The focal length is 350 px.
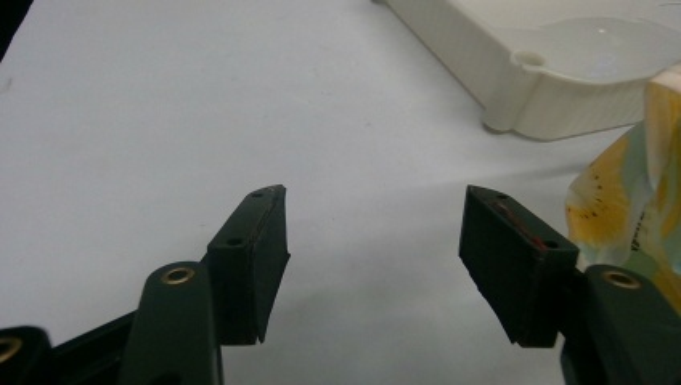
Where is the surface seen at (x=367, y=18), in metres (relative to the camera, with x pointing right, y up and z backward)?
(0.020, 0.131, -0.260)

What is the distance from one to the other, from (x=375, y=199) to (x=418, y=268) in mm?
35

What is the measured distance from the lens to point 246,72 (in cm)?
20.4

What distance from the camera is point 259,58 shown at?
0.706 ft

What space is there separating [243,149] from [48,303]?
91mm

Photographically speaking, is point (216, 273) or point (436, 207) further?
point (436, 207)

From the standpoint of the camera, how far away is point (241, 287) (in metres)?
0.068

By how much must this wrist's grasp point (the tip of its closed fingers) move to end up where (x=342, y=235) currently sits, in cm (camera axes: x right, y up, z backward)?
(-0.9, -0.9, -2.4)

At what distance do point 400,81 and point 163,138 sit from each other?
0.442ft

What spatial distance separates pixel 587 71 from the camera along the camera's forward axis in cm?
23.1

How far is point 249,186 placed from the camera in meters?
0.149

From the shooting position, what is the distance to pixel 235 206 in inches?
5.61

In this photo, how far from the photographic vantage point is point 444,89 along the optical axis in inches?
8.16

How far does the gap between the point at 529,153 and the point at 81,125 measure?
0.220 metres

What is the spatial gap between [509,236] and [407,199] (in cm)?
7.7

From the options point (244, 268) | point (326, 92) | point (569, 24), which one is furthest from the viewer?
point (569, 24)

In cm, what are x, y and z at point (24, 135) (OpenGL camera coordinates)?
(-14.5, 2.6, -15.9)

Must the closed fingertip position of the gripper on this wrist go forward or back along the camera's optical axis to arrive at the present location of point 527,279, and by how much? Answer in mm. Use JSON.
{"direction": "back", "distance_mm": 45}

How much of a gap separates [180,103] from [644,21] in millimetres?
373

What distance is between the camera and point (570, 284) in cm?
6.6

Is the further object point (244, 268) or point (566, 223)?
point (566, 223)

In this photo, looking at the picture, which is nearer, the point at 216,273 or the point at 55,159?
the point at 216,273

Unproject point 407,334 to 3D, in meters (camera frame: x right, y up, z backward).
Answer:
(0.022, -0.047, -0.114)

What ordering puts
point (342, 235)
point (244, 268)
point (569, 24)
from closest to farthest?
1. point (244, 268)
2. point (342, 235)
3. point (569, 24)

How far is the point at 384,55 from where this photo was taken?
0.228 metres

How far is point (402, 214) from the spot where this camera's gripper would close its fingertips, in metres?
0.036

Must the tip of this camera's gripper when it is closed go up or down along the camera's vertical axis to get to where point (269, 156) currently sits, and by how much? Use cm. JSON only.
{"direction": "up", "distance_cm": 2.4}
